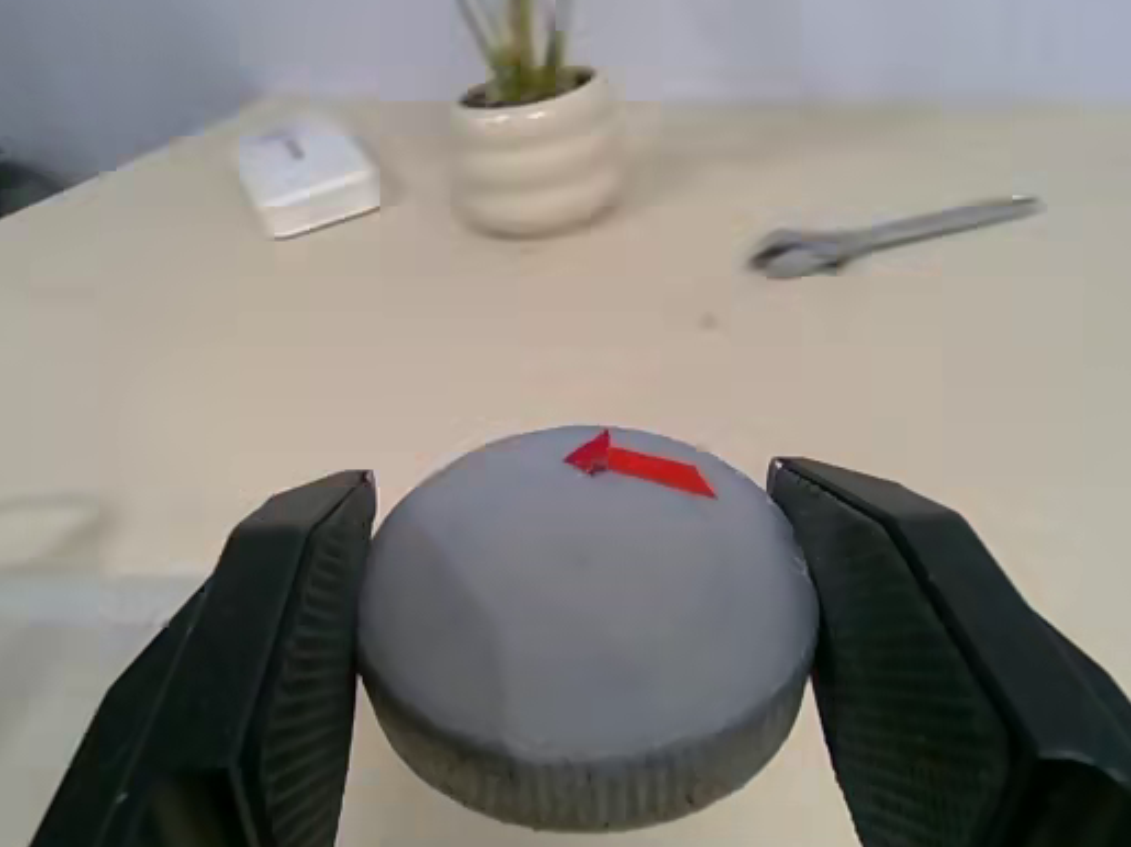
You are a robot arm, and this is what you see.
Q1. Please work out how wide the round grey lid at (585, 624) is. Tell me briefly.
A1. I'd estimate 4.4cm.

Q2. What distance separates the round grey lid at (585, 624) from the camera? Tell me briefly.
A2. That's 8.1cm.

